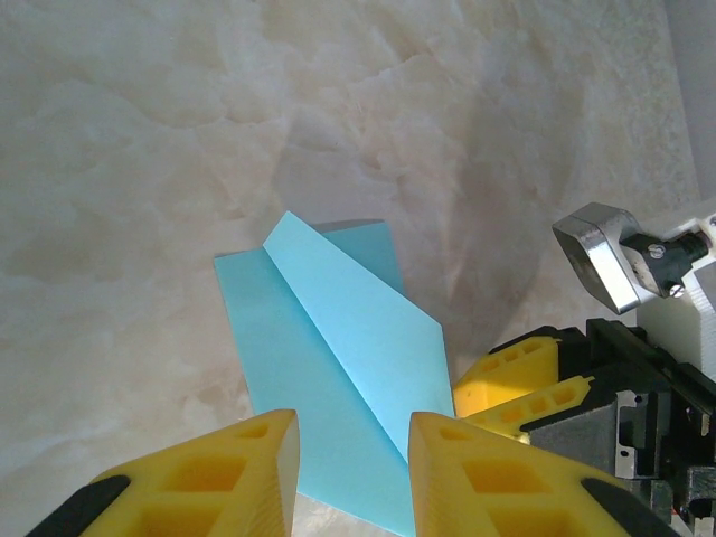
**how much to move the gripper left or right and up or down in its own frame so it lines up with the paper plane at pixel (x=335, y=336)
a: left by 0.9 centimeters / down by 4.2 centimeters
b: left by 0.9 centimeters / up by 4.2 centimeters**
a: left by 0.9 centimeters / down by 4.2 centimeters

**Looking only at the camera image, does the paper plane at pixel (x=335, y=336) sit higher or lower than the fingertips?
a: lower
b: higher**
b: higher

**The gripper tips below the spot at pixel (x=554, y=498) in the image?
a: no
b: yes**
a: no

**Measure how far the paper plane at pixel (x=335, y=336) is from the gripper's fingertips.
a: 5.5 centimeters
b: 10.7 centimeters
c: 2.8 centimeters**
b: 10.7 centimeters

